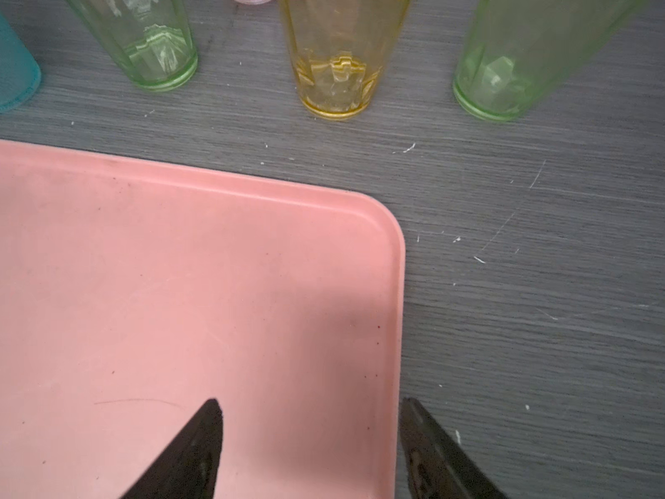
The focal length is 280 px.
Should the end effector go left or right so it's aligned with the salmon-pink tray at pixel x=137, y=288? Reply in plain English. Left, judging by the image.
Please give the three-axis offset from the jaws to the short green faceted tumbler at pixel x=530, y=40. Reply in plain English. Approximately 12.4 centimeters to the right, 11.6 centimeters up and 12.7 centimeters forward.
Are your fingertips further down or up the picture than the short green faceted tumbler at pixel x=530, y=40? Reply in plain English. In the picture, the fingertips appear further down.
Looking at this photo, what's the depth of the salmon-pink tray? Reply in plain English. Around 17.1 centimeters.
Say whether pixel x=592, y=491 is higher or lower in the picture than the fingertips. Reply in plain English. In the picture, pixel x=592, y=491 appears lower than the fingertips.
